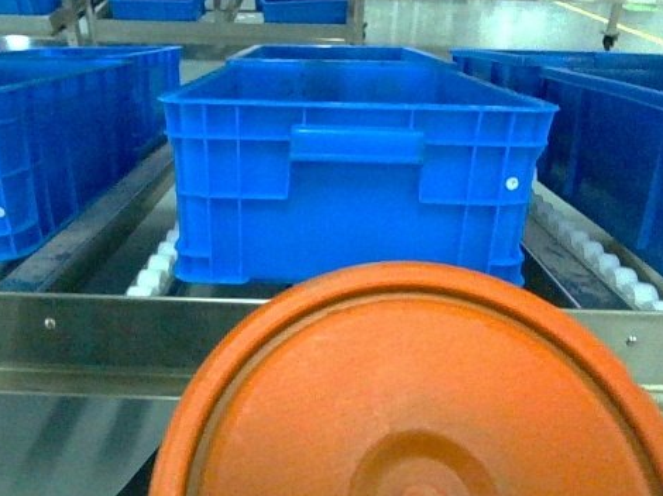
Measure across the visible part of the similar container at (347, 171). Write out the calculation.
True size ≈ 29.2 cm
Opposite edges: (177, 171), (533, 171)
Apparent size = 533 - 177 = 356 px
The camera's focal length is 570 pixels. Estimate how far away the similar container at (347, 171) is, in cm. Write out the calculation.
Distance from the camera = focal length · true size / apparent size = 570 · 29.2 / 356 = 46.8 cm
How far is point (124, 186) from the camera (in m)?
0.72
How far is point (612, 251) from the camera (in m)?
0.67
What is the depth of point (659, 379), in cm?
48.1
